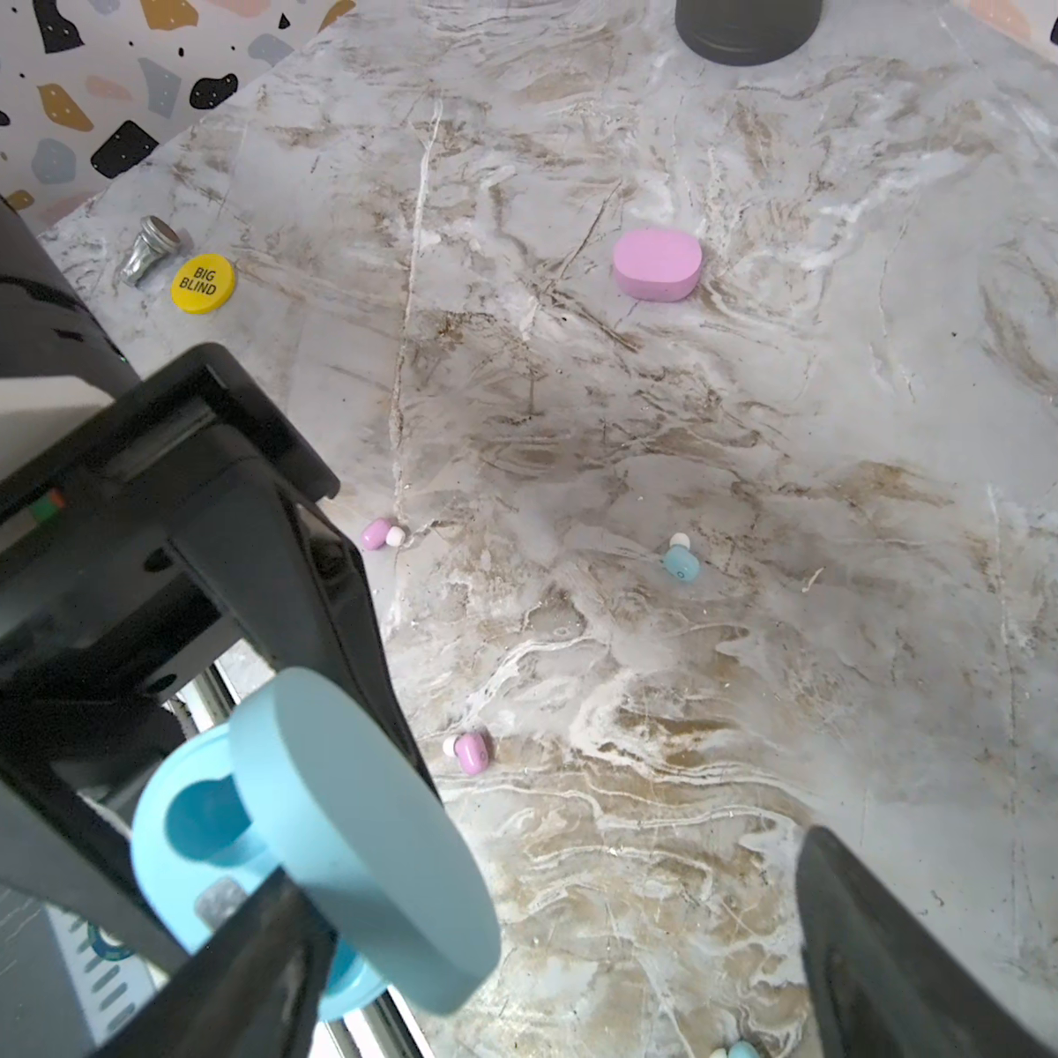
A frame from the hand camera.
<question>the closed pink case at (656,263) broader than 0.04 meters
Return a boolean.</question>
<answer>True</answer>
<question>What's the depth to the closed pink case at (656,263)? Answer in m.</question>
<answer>Roughly 0.395 meters from the viewpoint.</answer>
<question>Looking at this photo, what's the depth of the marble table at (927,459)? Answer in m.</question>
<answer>I'd estimate 0.359 meters.</answer>
